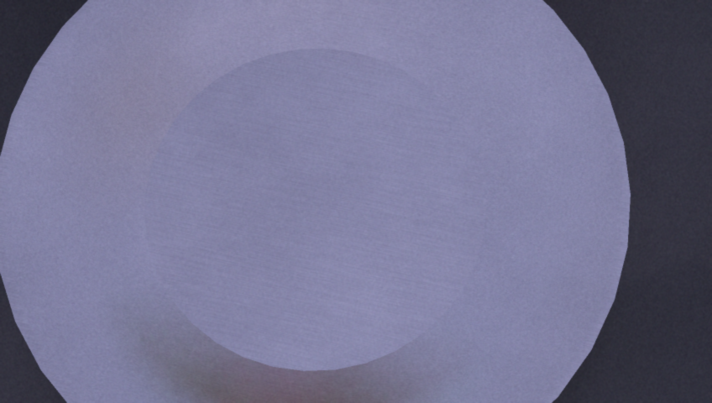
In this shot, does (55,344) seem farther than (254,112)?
No

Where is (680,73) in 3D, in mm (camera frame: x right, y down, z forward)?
(115, -45, 369)

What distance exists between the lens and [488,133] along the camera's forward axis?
1.163ft

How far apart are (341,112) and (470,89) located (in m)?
0.045

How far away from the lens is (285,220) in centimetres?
34.7

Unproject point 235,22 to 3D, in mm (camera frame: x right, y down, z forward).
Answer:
(-42, -63, 365)

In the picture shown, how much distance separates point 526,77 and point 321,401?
0.127 meters

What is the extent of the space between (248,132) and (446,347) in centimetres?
9.9

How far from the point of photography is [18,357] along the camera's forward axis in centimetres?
33.6

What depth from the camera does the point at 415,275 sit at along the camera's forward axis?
0.341 m

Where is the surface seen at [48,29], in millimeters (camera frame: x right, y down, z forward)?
(-111, -62, 375)

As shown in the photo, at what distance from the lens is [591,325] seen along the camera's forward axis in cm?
31.4

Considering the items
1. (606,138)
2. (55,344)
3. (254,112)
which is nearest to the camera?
(55,344)

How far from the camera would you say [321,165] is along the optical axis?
354mm

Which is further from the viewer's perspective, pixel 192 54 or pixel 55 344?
pixel 192 54

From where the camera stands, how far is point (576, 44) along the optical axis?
34.5 cm

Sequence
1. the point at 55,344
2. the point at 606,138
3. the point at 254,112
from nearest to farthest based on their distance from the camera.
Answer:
the point at 55,344, the point at 606,138, the point at 254,112

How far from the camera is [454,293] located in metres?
0.339

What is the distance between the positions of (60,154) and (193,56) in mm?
57

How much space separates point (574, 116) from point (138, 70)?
0.147 metres

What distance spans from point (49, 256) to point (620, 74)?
0.204m

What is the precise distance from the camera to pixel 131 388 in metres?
0.316
